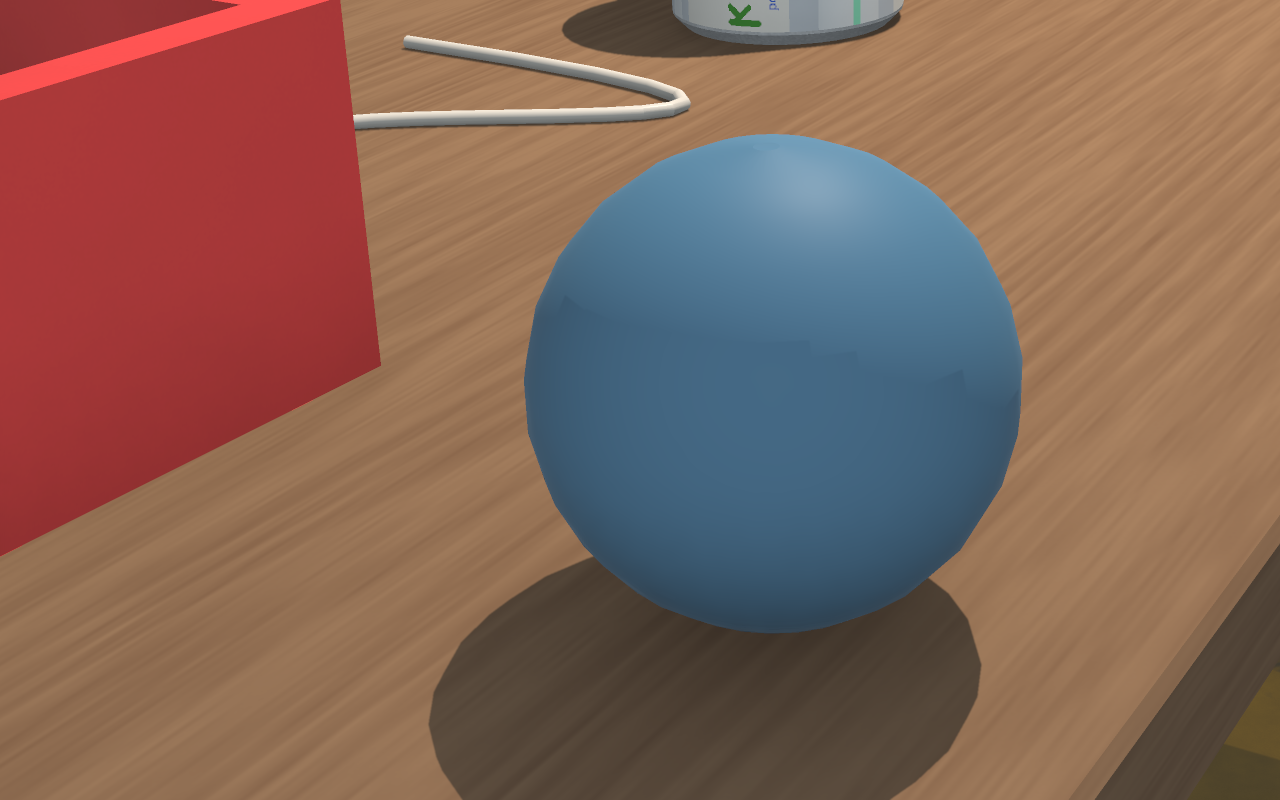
the ball at 773,383 depth value: 258 mm.
the surface at 1067,698 camera distance: 281 mm.
measured distance the ball at 773,383 to the surface at 824,241: 21 mm.
